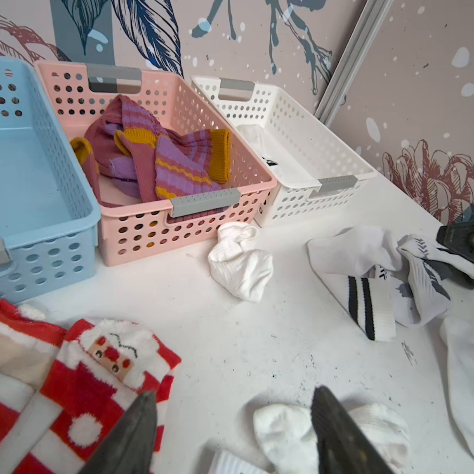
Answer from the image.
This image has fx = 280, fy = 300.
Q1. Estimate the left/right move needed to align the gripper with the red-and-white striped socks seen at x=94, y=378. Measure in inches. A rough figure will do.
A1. 4 inches left.

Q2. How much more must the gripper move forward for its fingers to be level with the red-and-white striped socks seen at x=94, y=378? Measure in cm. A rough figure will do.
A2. 7 centimetres.

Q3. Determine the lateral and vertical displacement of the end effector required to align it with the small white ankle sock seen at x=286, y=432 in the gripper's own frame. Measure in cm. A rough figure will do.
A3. 4 centimetres right, 13 centimetres down.

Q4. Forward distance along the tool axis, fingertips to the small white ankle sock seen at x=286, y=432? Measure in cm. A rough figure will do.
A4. 7 centimetres.

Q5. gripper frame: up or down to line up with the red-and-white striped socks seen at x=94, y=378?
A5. Down.

